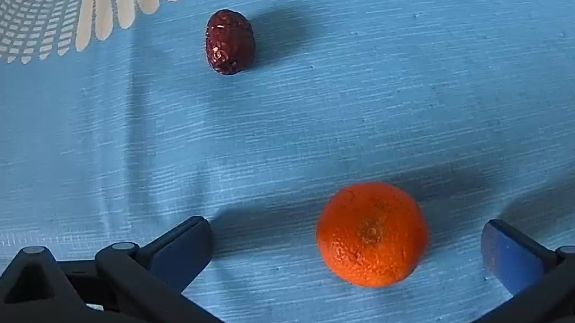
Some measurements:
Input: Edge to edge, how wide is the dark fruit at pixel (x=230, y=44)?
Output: around 22 mm
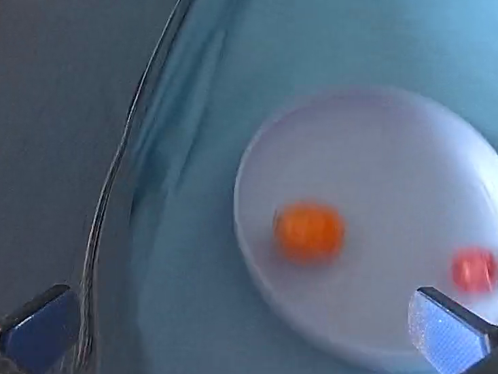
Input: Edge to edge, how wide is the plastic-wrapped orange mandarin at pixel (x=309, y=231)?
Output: around 42 mm
